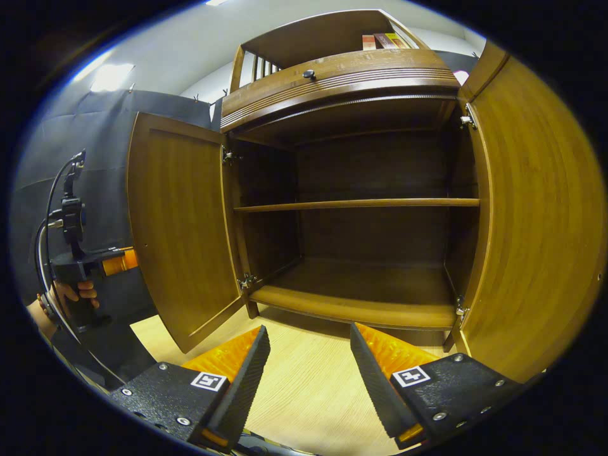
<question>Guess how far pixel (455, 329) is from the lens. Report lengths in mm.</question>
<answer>around 254 mm</answer>
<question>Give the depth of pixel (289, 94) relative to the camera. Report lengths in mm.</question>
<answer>around 356 mm</answer>
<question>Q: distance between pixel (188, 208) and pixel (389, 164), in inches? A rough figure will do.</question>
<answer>around 23 in</answer>
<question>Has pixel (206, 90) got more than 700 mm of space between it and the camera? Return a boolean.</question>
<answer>true</answer>
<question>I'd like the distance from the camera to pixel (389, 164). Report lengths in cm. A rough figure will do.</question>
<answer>around 58 cm</answer>
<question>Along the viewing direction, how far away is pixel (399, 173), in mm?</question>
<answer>around 573 mm</answer>
